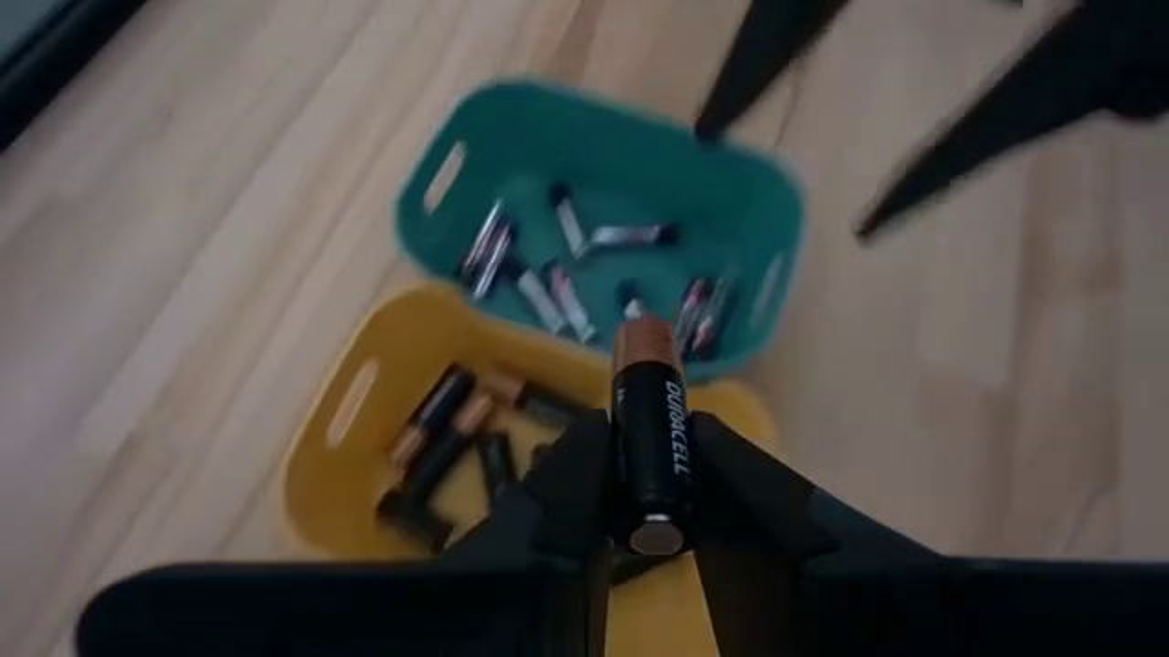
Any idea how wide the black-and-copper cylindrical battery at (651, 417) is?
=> Around 1.2 centimeters.
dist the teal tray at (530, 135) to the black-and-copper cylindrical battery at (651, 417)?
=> Around 21.7 centimeters.
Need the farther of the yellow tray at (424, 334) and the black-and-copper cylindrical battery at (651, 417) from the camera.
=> The yellow tray.
